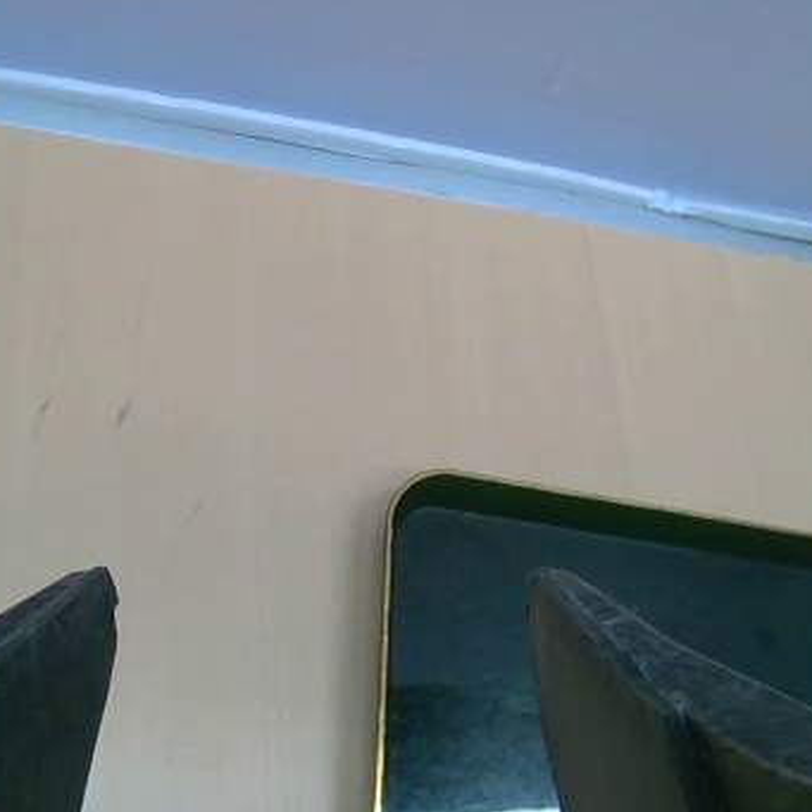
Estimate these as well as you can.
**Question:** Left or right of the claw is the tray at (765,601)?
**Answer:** right

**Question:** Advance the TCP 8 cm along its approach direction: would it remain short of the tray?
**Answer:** yes

